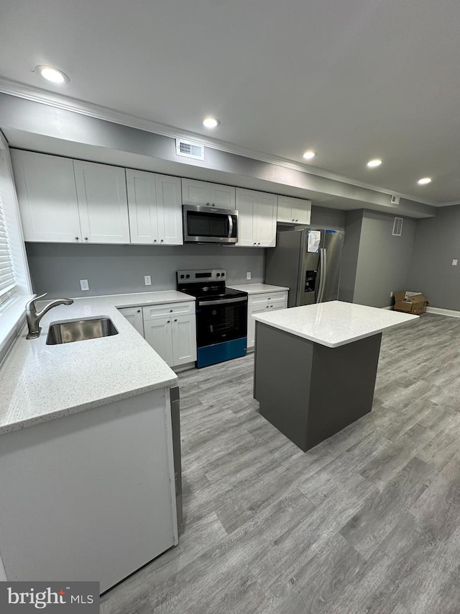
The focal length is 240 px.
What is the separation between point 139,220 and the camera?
2596 mm

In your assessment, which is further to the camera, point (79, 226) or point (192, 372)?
point (192, 372)

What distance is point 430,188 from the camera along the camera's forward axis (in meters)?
4.29

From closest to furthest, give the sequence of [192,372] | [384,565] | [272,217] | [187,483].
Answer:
[384,565] < [187,483] < [192,372] < [272,217]

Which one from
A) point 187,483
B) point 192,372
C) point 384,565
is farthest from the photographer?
point 192,372

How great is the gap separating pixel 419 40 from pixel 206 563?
294 centimetres

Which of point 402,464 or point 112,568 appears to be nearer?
point 112,568

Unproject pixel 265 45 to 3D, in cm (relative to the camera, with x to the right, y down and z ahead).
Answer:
(20, -147, 135)

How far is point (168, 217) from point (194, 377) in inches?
74.3

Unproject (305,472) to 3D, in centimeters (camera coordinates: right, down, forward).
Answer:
(52, 113, 163)

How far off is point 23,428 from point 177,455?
65cm

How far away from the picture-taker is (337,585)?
1.07m

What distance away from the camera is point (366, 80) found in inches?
62.9

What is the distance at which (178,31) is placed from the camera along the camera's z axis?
126 centimetres

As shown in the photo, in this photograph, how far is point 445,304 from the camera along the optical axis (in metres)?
5.67

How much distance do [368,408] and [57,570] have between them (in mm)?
2338

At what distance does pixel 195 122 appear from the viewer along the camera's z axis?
2115mm

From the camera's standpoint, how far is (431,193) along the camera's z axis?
465 centimetres

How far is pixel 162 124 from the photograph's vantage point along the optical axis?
7.04 feet

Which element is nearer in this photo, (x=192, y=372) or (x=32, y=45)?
(x=32, y=45)

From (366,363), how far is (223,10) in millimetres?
2404

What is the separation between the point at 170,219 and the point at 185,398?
1978 mm

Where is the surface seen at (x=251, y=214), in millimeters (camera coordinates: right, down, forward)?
(299, -1298, 3365)
